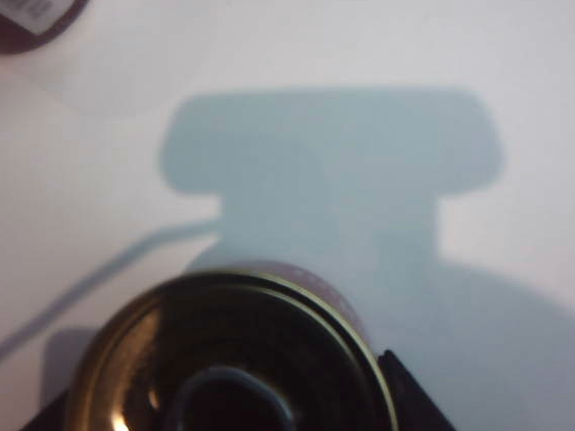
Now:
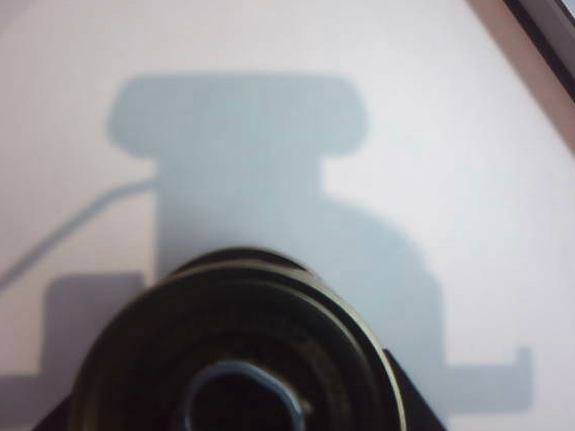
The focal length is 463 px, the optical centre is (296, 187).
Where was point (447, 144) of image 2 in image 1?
out of view
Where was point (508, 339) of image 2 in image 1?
out of view
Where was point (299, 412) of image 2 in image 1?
moved
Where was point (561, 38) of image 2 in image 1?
out of view
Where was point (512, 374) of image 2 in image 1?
out of view
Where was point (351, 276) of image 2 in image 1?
out of view
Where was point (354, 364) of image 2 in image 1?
on the gripper
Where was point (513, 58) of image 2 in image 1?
out of view
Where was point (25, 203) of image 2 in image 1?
out of view
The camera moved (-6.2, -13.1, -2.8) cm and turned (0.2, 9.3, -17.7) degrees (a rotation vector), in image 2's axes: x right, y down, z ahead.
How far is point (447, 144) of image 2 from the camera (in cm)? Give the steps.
Match in image 1: out of view, so can't triangulate
Estimated depth ≈ 15.9 cm
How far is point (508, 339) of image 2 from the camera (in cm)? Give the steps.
Match in image 1: out of view, so can't triangulate
Estimated depth ≈ 15.3 cm
